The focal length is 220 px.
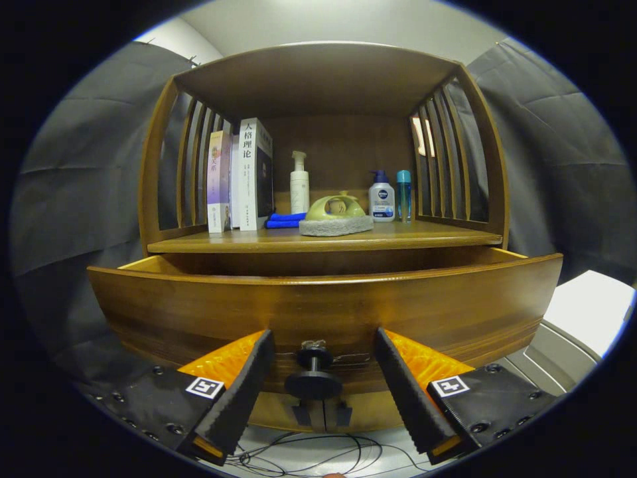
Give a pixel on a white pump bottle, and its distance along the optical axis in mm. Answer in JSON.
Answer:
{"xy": [299, 182], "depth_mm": 476}

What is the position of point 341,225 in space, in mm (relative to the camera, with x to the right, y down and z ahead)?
(30, -21, 286)

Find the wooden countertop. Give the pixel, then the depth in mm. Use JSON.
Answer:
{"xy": [428, 236], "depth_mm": 257}

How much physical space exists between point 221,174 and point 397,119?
52.1cm

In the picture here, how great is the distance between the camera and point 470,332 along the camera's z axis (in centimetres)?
13.5

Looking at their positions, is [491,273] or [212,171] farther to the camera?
[212,171]

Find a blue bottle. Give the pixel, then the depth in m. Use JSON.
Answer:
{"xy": [403, 195], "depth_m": 0.482}

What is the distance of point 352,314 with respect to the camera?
0.446 ft

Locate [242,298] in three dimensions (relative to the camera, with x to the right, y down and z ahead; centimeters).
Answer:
(-5.3, 4.6, 13.8)

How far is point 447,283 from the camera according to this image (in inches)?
5.14

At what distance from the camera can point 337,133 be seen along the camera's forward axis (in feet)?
1.80

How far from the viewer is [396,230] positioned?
332mm

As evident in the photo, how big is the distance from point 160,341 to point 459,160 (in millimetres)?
528

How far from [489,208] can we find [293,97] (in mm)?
504

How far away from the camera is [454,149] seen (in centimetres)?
34.3

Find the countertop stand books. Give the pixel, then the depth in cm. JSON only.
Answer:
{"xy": [243, 176], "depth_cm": 39.1}

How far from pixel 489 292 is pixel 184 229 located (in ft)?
1.53

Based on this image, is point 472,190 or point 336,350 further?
point 472,190

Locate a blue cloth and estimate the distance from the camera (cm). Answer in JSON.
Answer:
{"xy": [284, 218], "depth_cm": 43.2}

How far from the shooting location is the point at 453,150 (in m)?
0.34

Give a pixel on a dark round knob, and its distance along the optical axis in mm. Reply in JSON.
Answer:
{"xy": [314, 381], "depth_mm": 102}

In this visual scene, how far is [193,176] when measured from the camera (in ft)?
1.26

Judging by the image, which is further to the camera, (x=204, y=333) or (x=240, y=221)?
(x=240, y=221)
